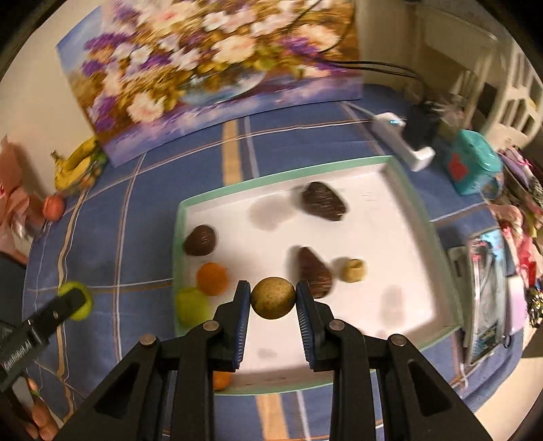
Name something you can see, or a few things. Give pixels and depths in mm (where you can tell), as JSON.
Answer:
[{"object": "round brownish-yellow fruit", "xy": [273, 298], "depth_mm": 107}, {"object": "teal box", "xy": [475, 166]}, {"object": "flower painting", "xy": [203, 68], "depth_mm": 269}, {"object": "orange fruit", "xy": [212, 277], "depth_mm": 199}]

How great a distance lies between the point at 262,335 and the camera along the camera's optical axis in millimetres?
192

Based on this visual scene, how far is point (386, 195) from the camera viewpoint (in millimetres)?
236

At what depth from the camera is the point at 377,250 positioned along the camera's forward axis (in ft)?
0.69

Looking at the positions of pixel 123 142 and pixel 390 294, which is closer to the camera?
pixel 390 294

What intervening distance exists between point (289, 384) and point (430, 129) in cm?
34.5

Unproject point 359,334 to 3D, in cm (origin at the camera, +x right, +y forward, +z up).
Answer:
(3.5, 7.0, -4.0)

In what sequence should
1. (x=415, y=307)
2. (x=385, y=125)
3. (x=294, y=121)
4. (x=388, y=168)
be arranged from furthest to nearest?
1. (x=294, y=121)
2. (x=385, y=125)
3. (x=388, y=168)
4. (x=415, y=307)

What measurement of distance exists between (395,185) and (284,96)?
0.851 ft

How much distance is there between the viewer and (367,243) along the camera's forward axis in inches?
8.47

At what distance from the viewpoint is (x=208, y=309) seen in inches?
7.41

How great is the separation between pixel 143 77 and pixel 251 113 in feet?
0.76

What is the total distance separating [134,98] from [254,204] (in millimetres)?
330

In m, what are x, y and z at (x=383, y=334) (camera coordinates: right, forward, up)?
(0.115, 0.171, -0.104)

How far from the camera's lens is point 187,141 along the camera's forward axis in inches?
13.96

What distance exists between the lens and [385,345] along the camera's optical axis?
2.66 inches

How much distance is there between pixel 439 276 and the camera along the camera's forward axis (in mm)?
172

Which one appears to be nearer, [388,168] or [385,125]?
[388,168]
